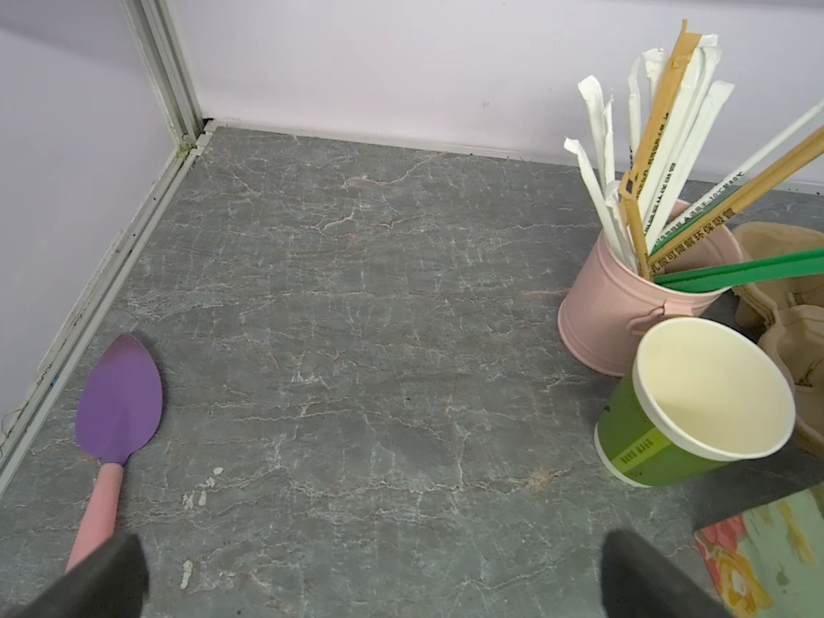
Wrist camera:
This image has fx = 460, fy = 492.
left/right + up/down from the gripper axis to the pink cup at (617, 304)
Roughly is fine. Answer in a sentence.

It's 0.20 meters right and 0.07 meters down in the gripper's frame.

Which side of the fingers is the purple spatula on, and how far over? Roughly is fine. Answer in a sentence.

My estimate is 0.20 meters left.

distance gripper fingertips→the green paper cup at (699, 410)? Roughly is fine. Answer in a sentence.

I estimate 0.35 meters.

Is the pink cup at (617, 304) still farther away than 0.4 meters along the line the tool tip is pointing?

No.

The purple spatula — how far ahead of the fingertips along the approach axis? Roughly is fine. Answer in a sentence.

It's 0.25 meters.

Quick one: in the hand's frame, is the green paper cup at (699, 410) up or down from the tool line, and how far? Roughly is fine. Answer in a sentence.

Shift 0.13 meters down.

